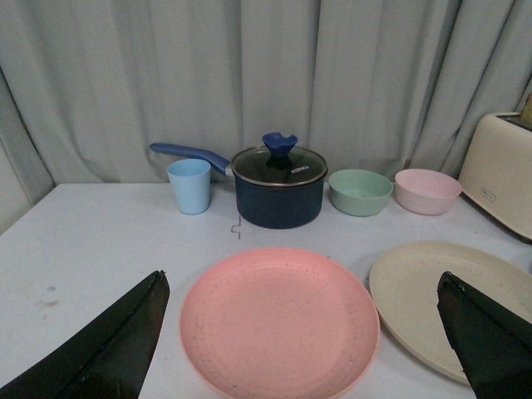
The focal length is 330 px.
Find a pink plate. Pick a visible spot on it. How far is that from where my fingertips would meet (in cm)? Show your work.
Where the fingertips would meet: pixel (294, 274), depth: about 10.2 cm
Pink plate: pixel (278, 329), depth: about 39.5 cm
Forward = object depth - fingertip depth = 39.5 - 10.2 = 29.3 cm
Right of the fingertips: about 0.6 cm
Down from the fingertips: about 12.8 cm
Distance = sqrt(forward^2 + right^2 + down^2) = sqrt(29.3^2 + 0.6^2 + 12.8^2) = 32.0 cm
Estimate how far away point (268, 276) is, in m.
0.469
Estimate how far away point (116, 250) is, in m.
0.531
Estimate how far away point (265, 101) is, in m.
0.609
